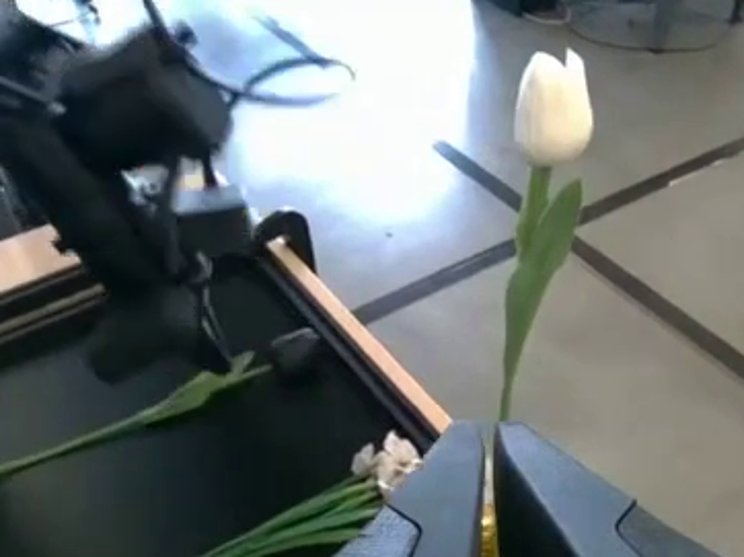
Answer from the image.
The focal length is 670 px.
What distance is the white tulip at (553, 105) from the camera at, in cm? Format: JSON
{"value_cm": 27}
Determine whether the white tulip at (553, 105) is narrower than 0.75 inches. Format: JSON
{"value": false}
